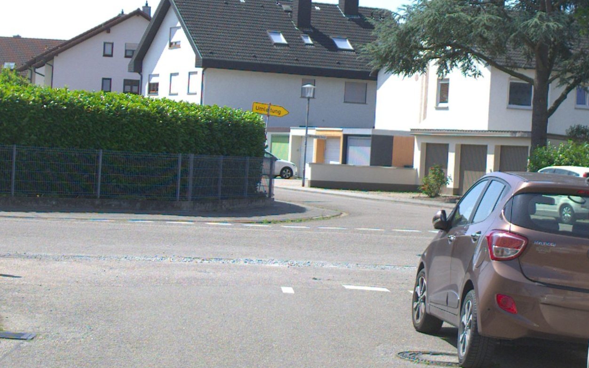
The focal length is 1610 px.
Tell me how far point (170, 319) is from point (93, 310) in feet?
3.96

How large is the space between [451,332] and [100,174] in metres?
21.2

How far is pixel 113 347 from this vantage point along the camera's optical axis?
1242 centimetres

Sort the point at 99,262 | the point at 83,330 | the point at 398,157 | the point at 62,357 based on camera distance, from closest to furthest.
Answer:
the point at 62,357 < the point at 83,330 < the point at 99,262 < the point at 398,157

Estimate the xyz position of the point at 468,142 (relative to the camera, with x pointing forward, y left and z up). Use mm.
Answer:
(66822, -7193, 1713)

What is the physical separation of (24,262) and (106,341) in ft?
21.8

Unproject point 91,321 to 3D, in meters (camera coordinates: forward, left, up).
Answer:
(14.60, 1.84, -1.24)

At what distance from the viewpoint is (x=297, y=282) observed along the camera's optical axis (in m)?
18.8

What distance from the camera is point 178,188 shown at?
36.2 meters

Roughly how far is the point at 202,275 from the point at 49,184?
1556 centimetres

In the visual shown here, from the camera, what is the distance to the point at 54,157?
33791mm

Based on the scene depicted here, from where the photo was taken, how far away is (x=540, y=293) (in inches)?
455

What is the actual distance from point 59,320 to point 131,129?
68.0ft

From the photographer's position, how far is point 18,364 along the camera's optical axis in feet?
37.1

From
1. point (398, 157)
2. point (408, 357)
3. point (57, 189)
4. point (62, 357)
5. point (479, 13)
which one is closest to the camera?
point (62, 357)

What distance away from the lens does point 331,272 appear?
2054cm

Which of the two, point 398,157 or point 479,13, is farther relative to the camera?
point 398,157

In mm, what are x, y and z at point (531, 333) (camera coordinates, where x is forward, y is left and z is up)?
(11515, -1682, -1058)

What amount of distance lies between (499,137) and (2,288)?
49249mm

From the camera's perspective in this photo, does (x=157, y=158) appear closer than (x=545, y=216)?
No

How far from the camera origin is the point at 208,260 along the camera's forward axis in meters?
21.1

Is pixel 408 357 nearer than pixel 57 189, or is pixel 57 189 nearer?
pixel 408 357

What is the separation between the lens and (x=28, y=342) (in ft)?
42.1
